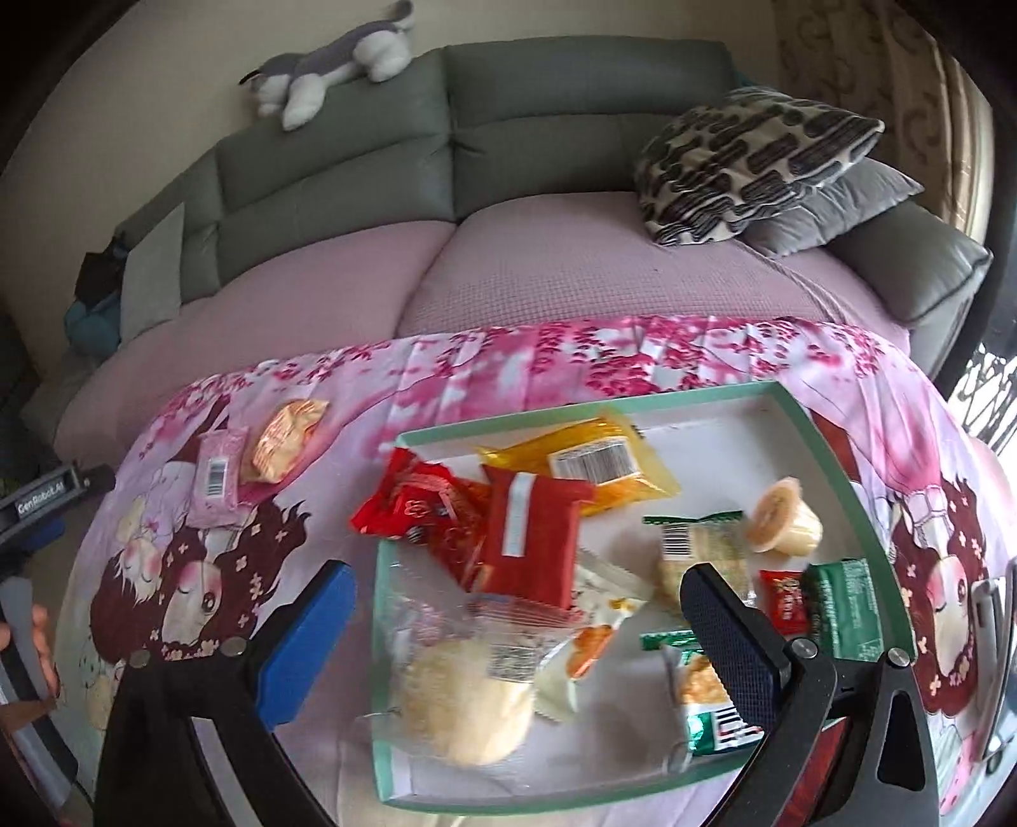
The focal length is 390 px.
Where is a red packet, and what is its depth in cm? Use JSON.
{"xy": [534, 541], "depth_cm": 16.8}
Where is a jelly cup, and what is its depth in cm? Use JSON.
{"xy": [785, 521], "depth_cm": 17.1}
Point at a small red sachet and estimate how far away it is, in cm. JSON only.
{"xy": [785, 598], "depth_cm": 16.4}
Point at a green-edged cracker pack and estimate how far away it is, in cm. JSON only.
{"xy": [699, 541], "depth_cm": 19.0}
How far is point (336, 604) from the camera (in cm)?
9.3
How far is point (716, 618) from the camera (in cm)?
8.1
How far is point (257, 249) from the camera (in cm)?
81.3
